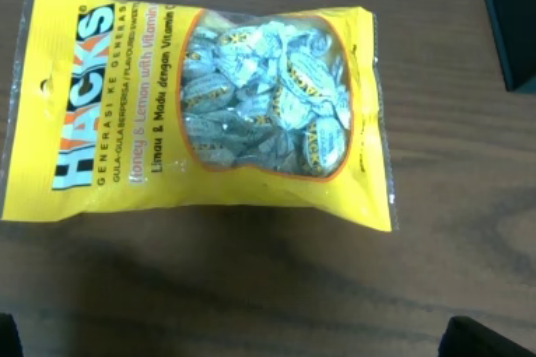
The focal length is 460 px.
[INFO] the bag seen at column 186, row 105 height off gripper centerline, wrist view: up: 1.7 cm
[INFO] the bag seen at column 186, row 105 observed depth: 18.6 cm
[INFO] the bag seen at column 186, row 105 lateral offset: left: 1.5 cm
